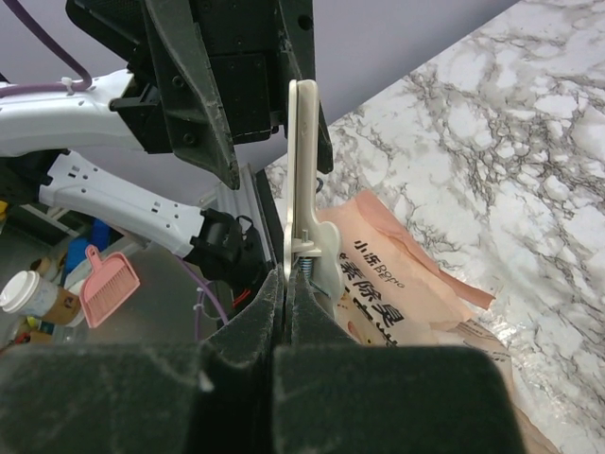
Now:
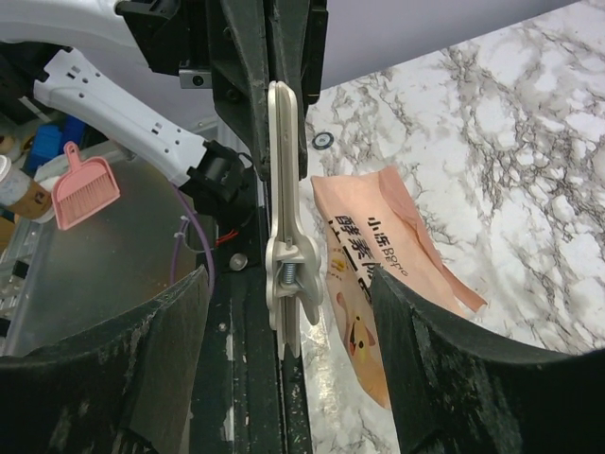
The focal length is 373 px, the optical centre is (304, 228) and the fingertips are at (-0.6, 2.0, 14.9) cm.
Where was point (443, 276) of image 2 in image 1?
[443, 280]
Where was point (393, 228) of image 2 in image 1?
[381, 246]
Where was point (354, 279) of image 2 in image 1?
[351, 302]
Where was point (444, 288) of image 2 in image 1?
[446, 291]
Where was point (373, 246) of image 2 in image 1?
[364, 267]
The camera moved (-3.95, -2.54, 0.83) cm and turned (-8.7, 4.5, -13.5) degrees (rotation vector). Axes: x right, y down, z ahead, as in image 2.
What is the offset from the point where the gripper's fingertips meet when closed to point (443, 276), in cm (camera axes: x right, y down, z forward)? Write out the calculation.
Match in image 1: (443, 280)
Lens distortion: small
With the camera's turn undone = (443, 280) rotated by (8.7, -4.5, 13.5) degrees = (400, 249)
Disparity in x = 400 - 443 = -43 px
Pixels from centre = 400 - 304 = 96 px
Depth = (focal length * move right - pixels from centre * move ahead) / disparity = (373 * (-3.95) - 96 * 0.83) / (-43) = (-1473.35 - 79.68) / (-43) = -1553.03 / (-43) = 36.1 cm
Right of the camera = (x - centre x) * depth / focal length = (443 - 304) * 36.1 / 373 = 13.5 cm
Down from the camera = (y - centre y) * depth / focal length = (276 - 228) * 36.1 / 373 = 4.6 cm
Offset = (right, down, depth) - fingertips = (13.5, 4.6, 36.1) - (-0.6, 2.0, 14.9) = (14.1, 2.6, 21.2) cm
Between the fingers? no
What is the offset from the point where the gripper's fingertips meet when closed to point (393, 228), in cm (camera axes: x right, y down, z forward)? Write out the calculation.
Match in image 1: (381, 246)
Lens distortion: small
With the camera's turn undone = (381, 246) rotated by (8.7, -4.5, 13.5) degrees = (352, 204)
Disparity in x = 352 - 393 = -41 px
Pixels from centre = 352 - 304 = 48 px
Depth = (focal length * move right - pixels from centre * move ahead) / disparity = (373 * (-3.95) - 48 * 0.83) / (-41) = (-1473.35 - 39.84) / (-41) = -1513.19 / (-41) = 36.9 cm
Right of the camera = (x - centre x) * depth / focal length = (393 - 304) * 36.9 / 373 = 8.8 cm
Down from the camera = (y - centre y) * depth / focal length = (228 - 228) * 36.9 / 373 = 0.0 cm
Offset = (right, down, depth) - fingertips = (8.8, 0.0, 36.9) - (-0.6, 2.0, 14.9) = (9.4, -2.0, 22.0) cm
Between the fingers? no
